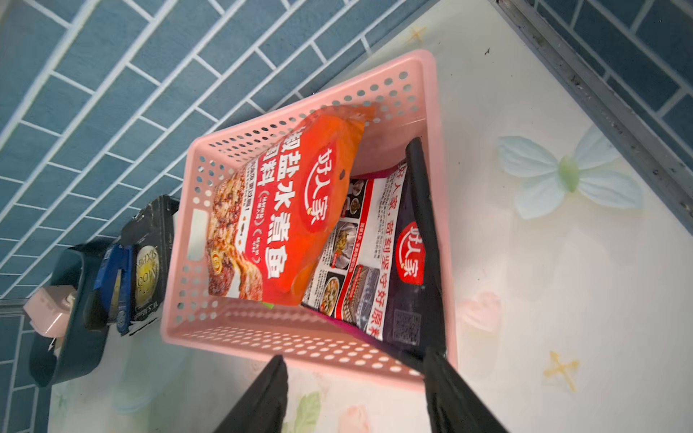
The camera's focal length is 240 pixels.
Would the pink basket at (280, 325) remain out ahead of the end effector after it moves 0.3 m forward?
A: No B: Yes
A: No

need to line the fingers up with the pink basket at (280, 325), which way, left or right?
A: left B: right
A: left

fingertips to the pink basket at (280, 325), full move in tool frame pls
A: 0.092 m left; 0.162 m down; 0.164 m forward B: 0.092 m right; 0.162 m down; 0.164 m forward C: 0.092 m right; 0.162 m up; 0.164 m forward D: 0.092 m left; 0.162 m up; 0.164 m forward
A: 0.092 m left; 0.162 m down; 0.164 m forward

